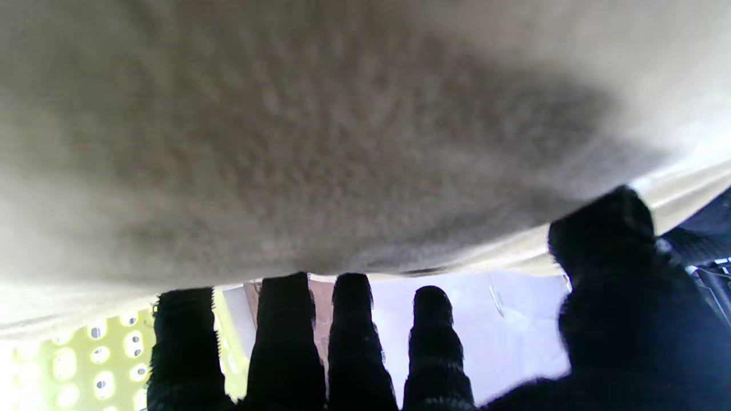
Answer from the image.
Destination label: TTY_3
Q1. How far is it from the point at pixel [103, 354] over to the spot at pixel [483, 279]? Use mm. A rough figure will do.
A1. 784

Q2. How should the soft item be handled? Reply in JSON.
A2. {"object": "beige fabric", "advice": "Grip a fold gently but firmly and lift slowly so it doesn't slip or snag."}

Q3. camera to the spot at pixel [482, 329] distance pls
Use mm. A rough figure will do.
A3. 741

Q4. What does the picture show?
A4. A close view of beige fabric above black gripper fingers, with a yellow-green surface full of holes at the lower left and a pale surface behind.

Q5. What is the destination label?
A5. The destination label is TTY_3.

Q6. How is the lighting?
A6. It is uneven, with the lower left overexposed and the gripper fingers very dark.

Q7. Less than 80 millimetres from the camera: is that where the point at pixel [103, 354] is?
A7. Nope

